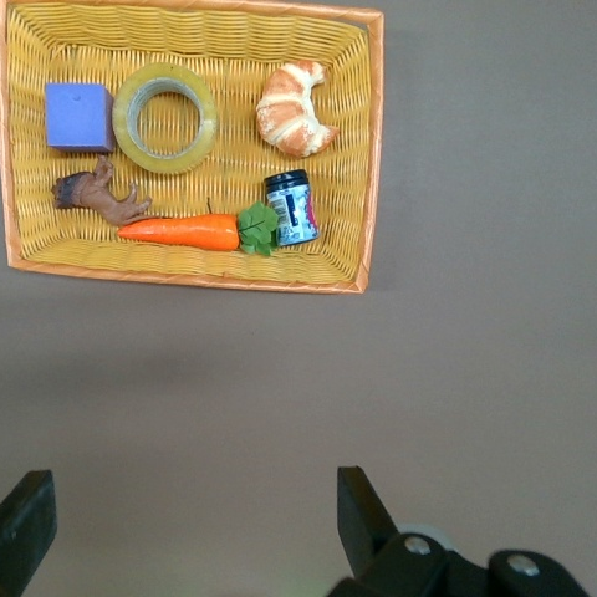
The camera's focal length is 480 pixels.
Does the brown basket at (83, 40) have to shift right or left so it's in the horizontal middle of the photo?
Right

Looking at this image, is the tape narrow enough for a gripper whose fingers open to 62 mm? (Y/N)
N

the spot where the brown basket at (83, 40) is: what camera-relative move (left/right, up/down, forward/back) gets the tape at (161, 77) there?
Left 89 mm, then up 53 mm, then forward 24 mm

